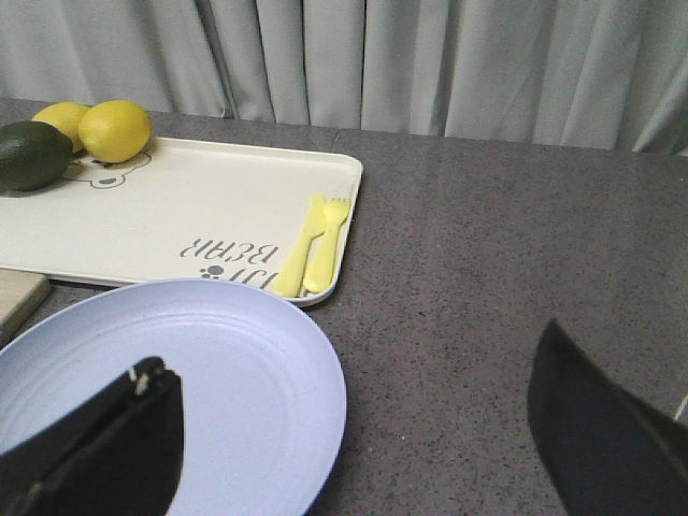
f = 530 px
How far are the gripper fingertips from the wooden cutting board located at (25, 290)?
38.0 centimetres
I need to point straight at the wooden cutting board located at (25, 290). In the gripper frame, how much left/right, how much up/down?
24.6 centimetres left and 10.5 centimetres down
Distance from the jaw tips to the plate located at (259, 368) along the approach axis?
21.1 centimetres
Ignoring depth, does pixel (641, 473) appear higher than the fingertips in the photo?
no
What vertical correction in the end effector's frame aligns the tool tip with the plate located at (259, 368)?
13.5 centimetres down
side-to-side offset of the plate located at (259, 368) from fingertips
6.0 centimetres left
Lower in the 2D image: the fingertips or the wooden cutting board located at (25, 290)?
the fingertips
